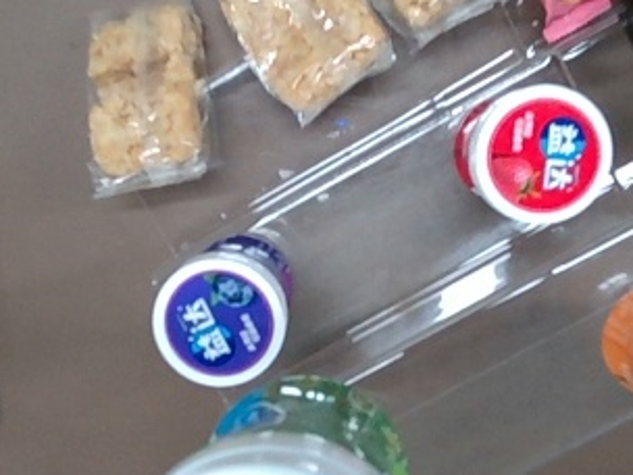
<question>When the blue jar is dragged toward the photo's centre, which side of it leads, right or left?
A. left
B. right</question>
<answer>B</answer>
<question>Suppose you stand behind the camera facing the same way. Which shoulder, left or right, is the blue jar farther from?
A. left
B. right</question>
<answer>B</answer>
